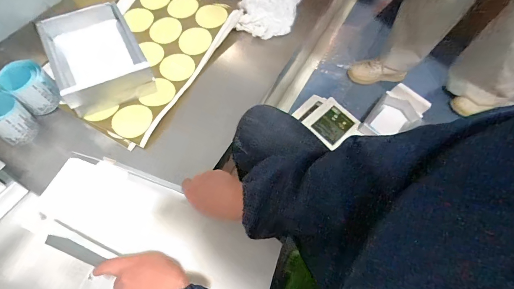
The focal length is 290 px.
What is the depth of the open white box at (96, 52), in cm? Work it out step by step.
Edge pixels: (80, 9), (114, 106)
True size: about 21.5 cm
Size in the image = sqrt((114 - 80)^2 + (106 - 9)^2) = 103 px
Distance = focal length * true size / size in the image = 290 * 21.5 / 103 = 60.5 cm
